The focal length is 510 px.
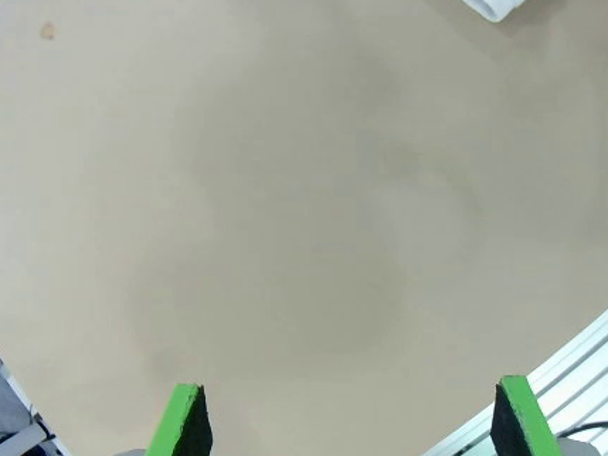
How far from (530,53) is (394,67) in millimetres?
103

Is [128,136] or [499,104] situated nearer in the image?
[499,104]

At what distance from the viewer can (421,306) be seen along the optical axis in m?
0.365

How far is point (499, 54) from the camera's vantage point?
346mm

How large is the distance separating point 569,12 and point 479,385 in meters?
0.296

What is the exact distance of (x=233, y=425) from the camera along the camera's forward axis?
39.8 centimetres

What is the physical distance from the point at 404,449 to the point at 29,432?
1.392m

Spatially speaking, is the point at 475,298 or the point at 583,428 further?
the point at 583,428

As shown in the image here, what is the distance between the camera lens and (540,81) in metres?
0.340

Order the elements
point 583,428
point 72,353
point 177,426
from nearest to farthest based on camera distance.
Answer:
point 177,426, point 72,353, point 583,428

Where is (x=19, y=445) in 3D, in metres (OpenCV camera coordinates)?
(-0.844, 0.613, 1.246)

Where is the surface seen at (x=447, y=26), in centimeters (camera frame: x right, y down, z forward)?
(10.3, -15.1, 35.2)

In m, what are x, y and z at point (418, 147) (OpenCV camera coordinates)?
(0.082, -0.058, 0.361)

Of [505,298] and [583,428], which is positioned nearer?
[505,298]

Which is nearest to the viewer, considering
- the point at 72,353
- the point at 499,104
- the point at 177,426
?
the point at 177,426

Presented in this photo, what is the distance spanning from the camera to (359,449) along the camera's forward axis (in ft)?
1.244

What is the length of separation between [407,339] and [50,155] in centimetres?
34.2

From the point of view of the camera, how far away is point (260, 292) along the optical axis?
1.274 feet

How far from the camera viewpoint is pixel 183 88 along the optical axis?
15.48 inches

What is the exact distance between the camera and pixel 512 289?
0.352 metres

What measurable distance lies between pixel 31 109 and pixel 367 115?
0.305 metres

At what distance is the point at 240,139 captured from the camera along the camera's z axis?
38.6 cm

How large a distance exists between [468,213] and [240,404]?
23.2 cm
